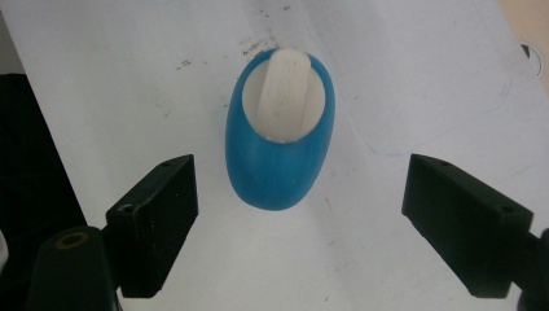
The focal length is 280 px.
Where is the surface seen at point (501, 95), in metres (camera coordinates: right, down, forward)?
(0.244, -0.064, 0.299)

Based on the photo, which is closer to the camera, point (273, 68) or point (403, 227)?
point (273, 68)

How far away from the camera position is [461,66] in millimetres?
301

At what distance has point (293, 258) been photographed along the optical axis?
0.289 metres

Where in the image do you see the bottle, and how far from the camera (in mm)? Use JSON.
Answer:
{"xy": [281, 145], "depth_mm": 120}

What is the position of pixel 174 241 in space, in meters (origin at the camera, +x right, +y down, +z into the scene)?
(-0.029, 0.025, 0.083)

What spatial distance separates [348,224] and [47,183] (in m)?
0.439

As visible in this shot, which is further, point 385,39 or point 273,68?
point 385,39

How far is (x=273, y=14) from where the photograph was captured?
306mm

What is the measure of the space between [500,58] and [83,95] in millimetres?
452

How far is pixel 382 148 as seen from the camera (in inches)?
11.66

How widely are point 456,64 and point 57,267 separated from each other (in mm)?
364

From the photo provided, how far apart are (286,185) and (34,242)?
0.445 metres

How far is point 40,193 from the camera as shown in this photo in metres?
0.411

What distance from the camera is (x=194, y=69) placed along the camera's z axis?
30.3cm

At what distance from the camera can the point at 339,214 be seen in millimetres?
292

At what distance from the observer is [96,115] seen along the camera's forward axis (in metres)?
0.300

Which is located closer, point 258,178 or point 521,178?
point 258,178
